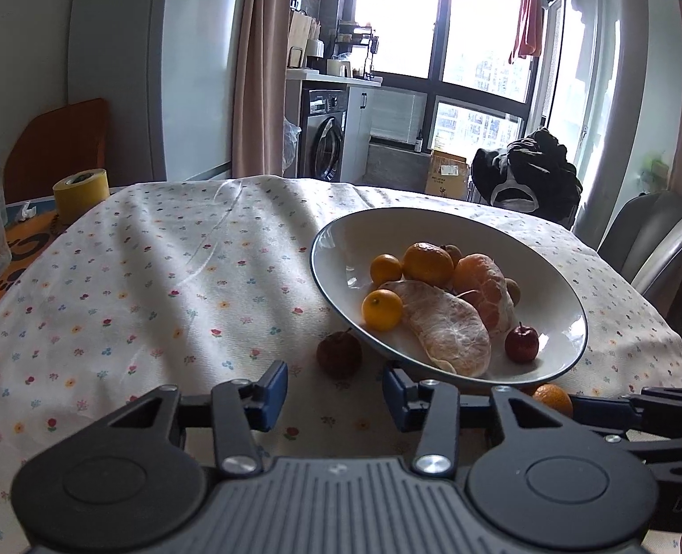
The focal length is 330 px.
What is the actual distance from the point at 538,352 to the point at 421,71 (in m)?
2.726

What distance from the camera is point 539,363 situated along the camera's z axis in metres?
0.174

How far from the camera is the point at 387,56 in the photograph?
2267 mm

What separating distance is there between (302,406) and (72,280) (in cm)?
22.2

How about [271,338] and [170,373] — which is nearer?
[170,373]

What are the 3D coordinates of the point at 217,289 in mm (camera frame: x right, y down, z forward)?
(-90, 9, 231)

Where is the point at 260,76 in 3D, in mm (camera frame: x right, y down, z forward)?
(-269, -680, 950)

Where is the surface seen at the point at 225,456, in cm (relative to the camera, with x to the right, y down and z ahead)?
(-2.4, 3.8, 5.9)

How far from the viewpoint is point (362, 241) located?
264 millimetres

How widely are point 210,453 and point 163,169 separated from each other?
33.99 inches

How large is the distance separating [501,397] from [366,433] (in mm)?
85

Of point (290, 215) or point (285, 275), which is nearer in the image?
point (285, 275)

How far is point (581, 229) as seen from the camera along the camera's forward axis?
104.0cm

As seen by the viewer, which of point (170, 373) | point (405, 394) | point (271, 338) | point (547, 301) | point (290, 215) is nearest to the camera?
point (405, 394)

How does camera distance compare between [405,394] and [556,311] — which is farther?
[556,311]

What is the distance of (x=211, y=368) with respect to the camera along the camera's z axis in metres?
0.164

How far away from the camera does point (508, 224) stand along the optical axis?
41.8cm

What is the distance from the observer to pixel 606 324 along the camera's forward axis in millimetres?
243

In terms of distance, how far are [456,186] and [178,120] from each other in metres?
1.934

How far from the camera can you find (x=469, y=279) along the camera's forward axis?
0.221 metres

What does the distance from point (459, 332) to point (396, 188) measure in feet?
8.599

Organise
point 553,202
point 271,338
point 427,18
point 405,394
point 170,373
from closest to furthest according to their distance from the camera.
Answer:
point 405,394 → point 170,373 → point 271,338 → point 553,202 → point 427,18

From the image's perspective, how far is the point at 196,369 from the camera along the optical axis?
0.161m
